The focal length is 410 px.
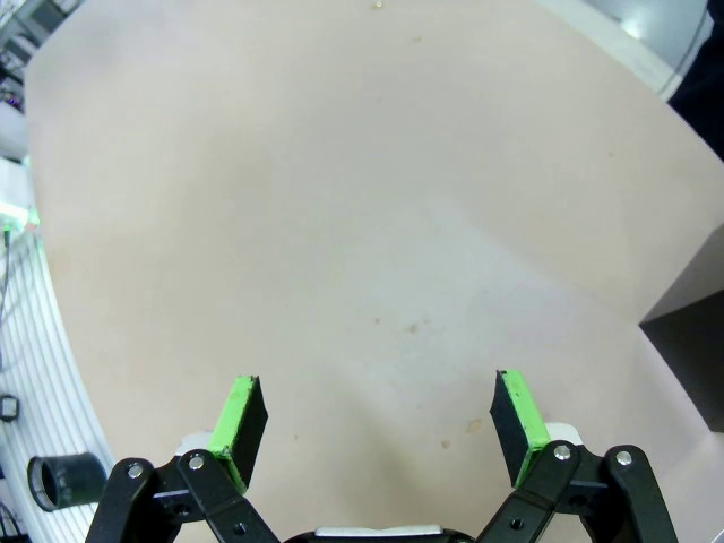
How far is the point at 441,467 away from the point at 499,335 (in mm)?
98

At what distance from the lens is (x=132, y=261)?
35.6 centimetres

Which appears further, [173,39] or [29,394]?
[29,394]

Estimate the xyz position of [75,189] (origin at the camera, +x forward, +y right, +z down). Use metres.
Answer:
(0.408, -0.350, -0.111)

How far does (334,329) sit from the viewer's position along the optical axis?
29.6 cm

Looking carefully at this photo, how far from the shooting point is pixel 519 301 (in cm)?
27.0

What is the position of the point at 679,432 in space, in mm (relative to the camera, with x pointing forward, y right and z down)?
(219, 228, 110)

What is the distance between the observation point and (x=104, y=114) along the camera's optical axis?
1.408 ft

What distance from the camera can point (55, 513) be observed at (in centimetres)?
47.0

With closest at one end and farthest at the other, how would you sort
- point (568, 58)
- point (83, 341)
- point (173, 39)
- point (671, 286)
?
point (671, 286) → point (568, 58) → point (83, 341) → point (173, 39)

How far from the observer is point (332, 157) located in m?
0.330

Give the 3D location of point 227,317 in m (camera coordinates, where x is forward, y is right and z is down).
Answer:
(0.318, -0.108, 0.030)

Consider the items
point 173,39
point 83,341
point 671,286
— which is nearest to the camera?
point 671,286

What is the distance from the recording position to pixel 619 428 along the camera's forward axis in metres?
0.233

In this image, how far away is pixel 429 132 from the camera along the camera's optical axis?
0.316 m

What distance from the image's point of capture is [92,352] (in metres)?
0.346

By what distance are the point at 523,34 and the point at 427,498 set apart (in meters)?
0.402

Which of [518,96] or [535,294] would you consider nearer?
[535,294]

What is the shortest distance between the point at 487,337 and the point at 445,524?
0.134 m

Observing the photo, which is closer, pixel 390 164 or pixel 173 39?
pixel 390 164

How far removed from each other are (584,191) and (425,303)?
0.490 ft

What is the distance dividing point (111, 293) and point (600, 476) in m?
0.411

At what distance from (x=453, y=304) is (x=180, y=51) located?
43.9 centimetres
